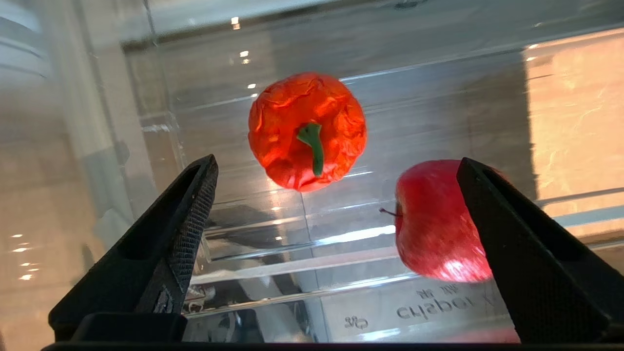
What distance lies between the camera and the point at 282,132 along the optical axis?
174 mm

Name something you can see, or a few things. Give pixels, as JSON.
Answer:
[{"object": "drawer floor", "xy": [341, 254]}, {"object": "apple", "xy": [433, 224]}, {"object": "orange fruit", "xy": [306, 131]}]

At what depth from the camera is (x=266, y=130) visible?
0.175m

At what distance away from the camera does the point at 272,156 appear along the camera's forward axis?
17.7 cm
